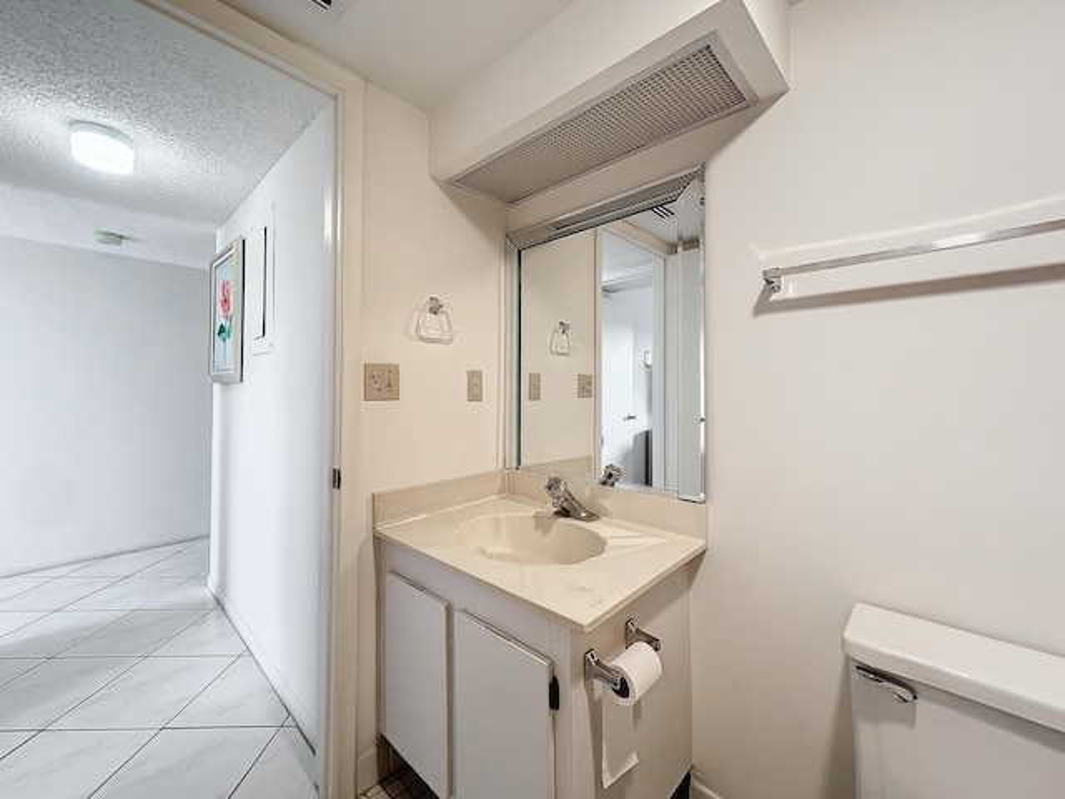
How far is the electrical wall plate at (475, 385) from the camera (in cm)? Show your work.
Edge pixels: (475, 369), (474, 402)
True span ≈ 12.6 cm
Span in pixels = √((475 − 474)² + (402 − 369)²) = 33 px
Focal length ≈ 430 px
Distance = focal length × true span / span in pixels = 430 × 12.6 / 33 = 164.2 cm
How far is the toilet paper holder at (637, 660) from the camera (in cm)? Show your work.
Edge pixels: (634, 619), (587, 679)
True span ≈ 15.1 cm
Span in pixels = √((634 − 587)² + (679 − 619)²) = 76 px
Distance = focal length × true span / span in pixels = 430 × 15.1 / 76 = 85.4 cm
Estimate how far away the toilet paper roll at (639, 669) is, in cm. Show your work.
Edge pixels: (616, 700), (661, 662)
True span ≈ 11.7 cm
Span in pixels = √((661 − 616)² + (700 − 662)²) = 59 px
Distance = focal length × true span / span in pixels = 430 × 11.7 / 59 = 85.3 cm
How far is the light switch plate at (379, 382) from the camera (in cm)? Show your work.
Edge pixels: (381, 363), (381, 401)
True span ≈ 12.3 cm
Span in pixels = 401 − 363 = 38 px
Distance = focal length × true span / span in pixels = 430 × 12.3 / 38 = 139.2 cm
